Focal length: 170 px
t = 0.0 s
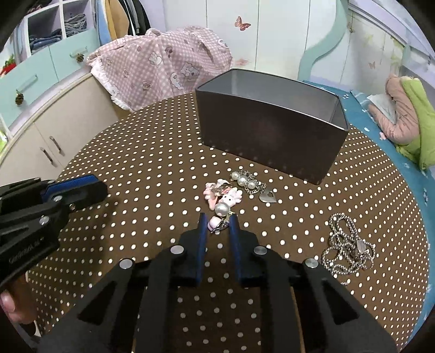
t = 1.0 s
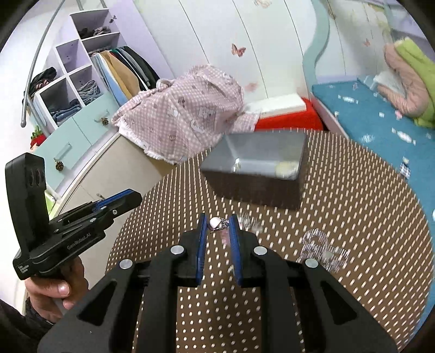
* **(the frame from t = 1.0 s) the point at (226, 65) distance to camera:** 47.1 inches.
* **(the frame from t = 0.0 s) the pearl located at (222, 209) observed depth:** 5.0 inches.
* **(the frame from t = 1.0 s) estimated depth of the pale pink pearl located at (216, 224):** 4.9 inches.
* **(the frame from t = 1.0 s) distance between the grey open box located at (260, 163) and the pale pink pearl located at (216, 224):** 8.0 inches.
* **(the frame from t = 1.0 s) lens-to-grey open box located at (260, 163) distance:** 11.8 inches.
